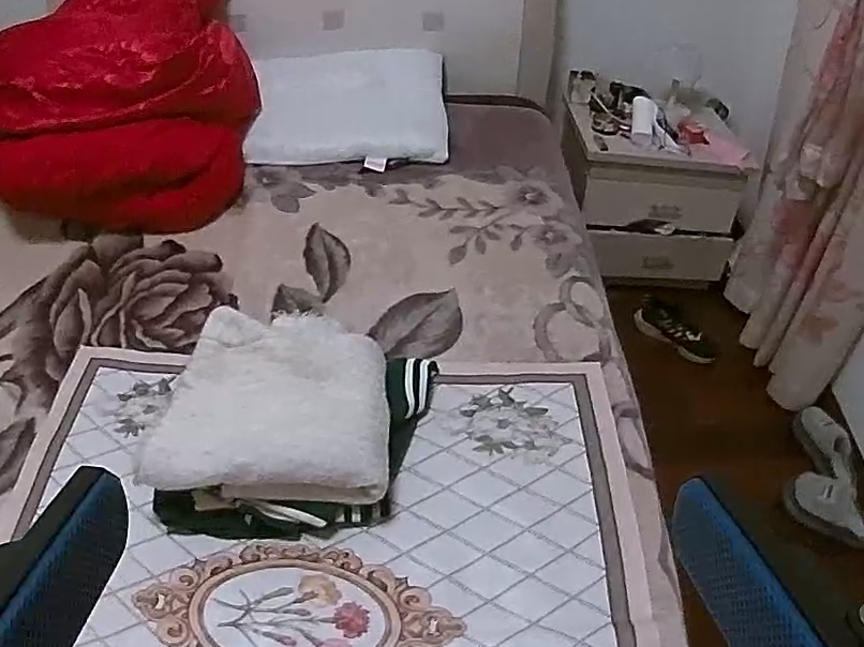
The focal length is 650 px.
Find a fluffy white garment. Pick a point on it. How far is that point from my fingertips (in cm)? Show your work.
Where the fingertips would meet: at (417, 466), depth ≈ 12.9 cm
Fluffy white garment: at (276, 409), depth ≈ 74.2 cm
Forward = object depth − fingertip depth = 74.2 − 12.9 = 61.3 cm
Right of the fingertips ≈ -16.1 cm
Down from the fingertips ≈ 10.6 cm
Straight-line distance = √(forward² + right² + down²) = √(61.3² + (-16.1)² + 10.6²) = 64.3 cm
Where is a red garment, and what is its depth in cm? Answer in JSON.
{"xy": [115, 109], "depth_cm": 109.7}
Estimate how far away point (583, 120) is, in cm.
161.5
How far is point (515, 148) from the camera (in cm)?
150.7
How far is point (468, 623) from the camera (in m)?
0.67
